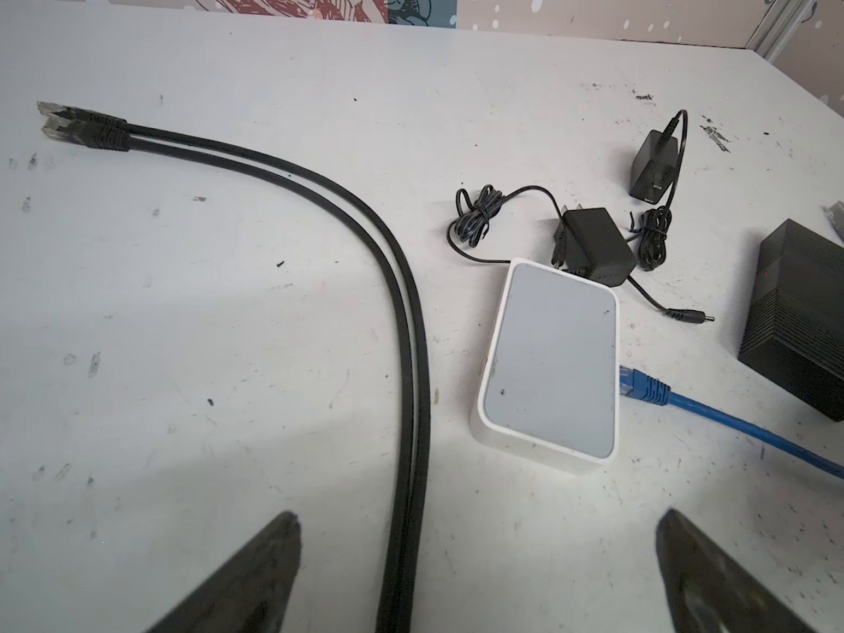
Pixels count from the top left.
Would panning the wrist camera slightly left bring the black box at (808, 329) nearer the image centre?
no
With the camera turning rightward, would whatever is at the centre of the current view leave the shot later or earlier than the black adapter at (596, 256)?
earlier
